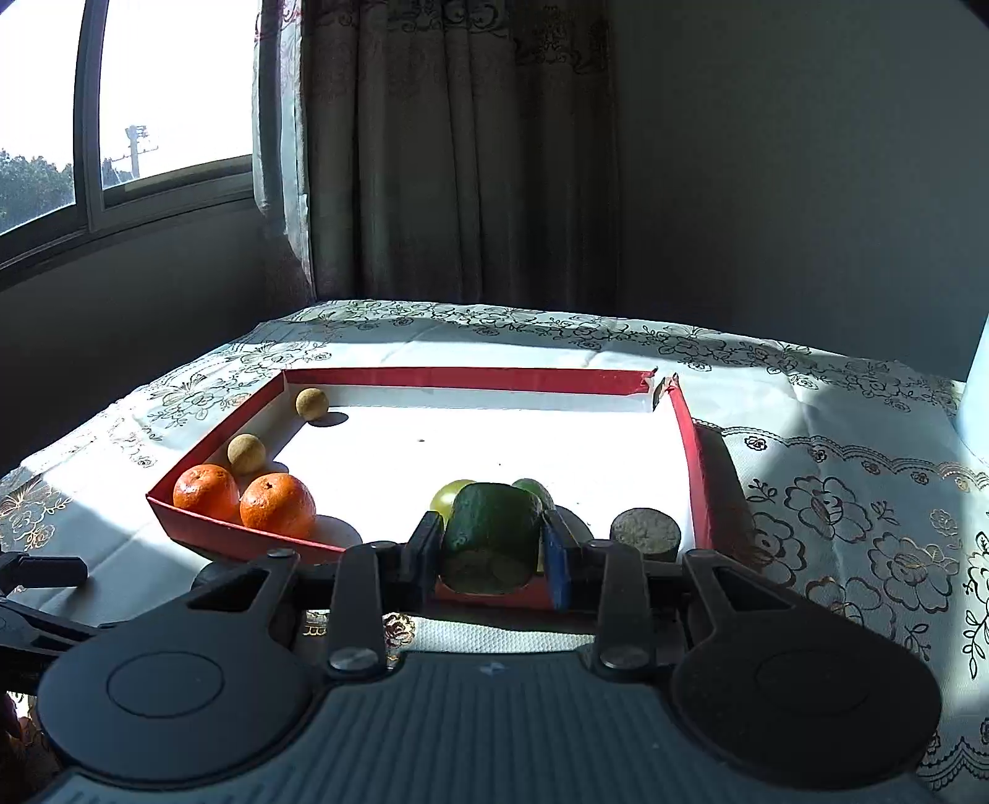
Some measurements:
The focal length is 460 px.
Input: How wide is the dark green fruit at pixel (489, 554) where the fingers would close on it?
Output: around 1 inch
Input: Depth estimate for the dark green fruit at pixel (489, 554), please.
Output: around 4 inches
